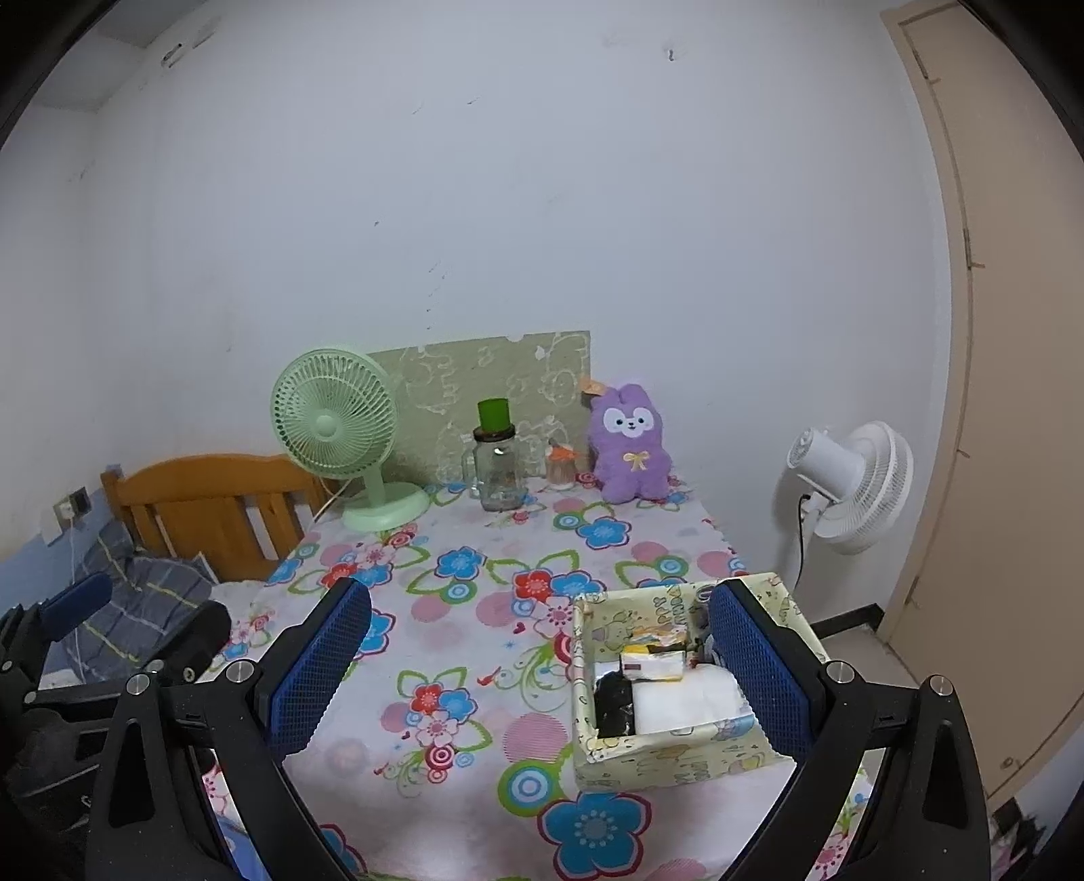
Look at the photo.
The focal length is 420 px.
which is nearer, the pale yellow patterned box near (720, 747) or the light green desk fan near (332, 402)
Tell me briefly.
It's the pale yellow patterned box.

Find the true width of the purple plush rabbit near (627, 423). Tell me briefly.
About 12.0 cm, judging by the image.

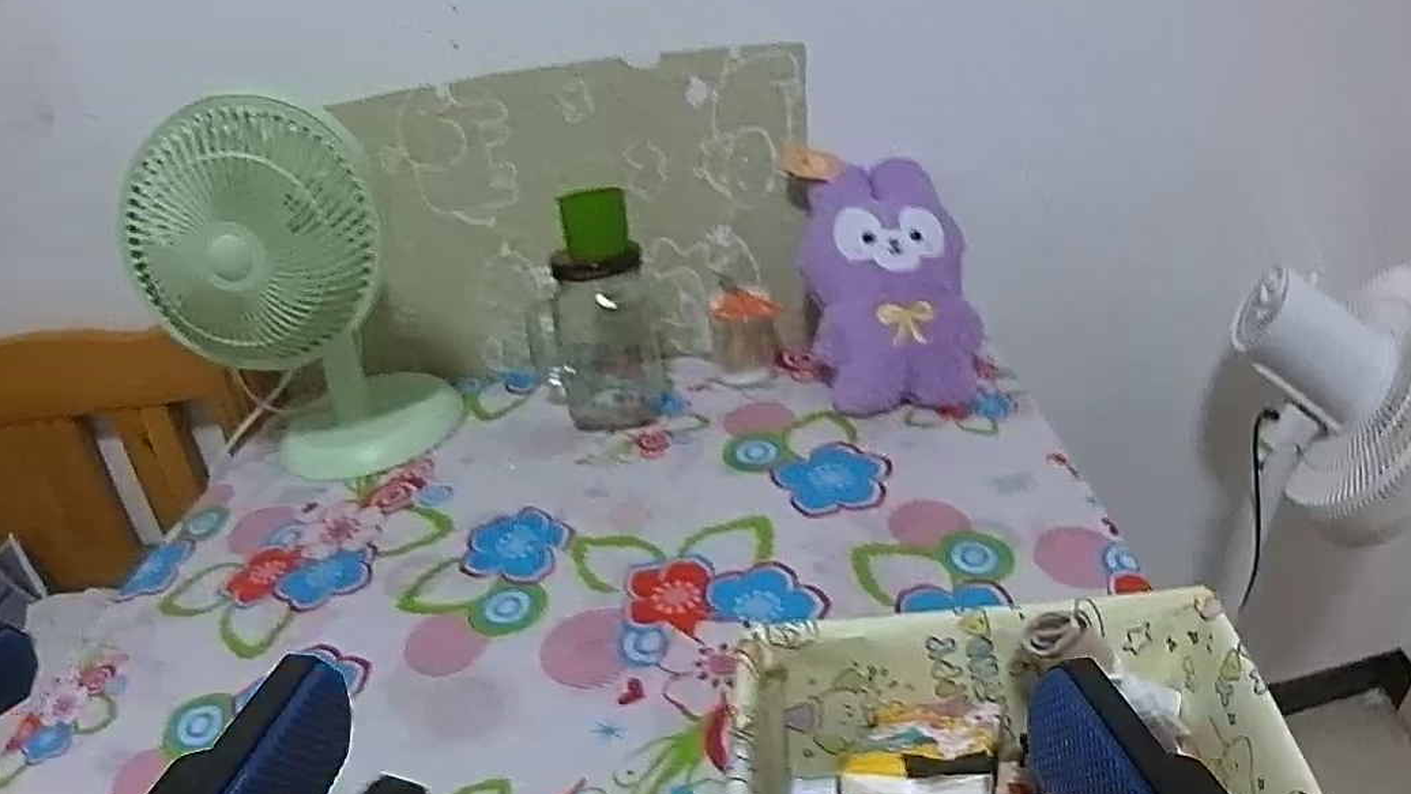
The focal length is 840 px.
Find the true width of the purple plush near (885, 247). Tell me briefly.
About 11.8 cm, judging by the image.

